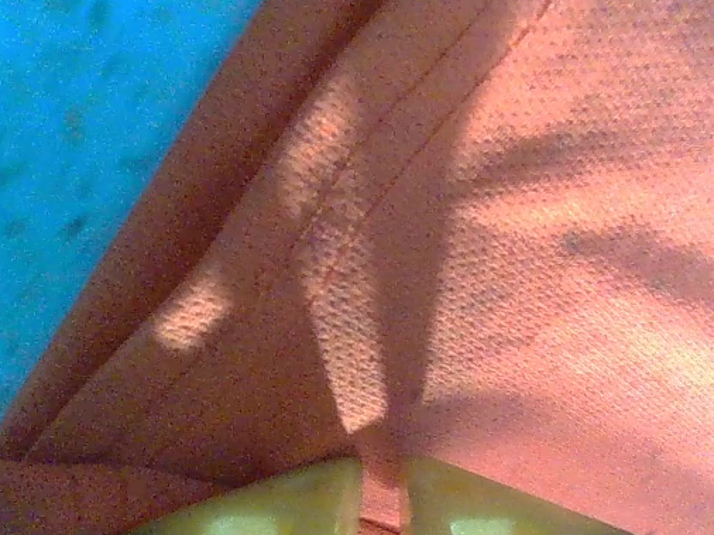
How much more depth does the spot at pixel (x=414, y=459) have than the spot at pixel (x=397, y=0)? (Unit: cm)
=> 2.6
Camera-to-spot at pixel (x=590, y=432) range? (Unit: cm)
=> 10.4
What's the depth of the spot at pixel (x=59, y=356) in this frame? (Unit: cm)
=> 6.5
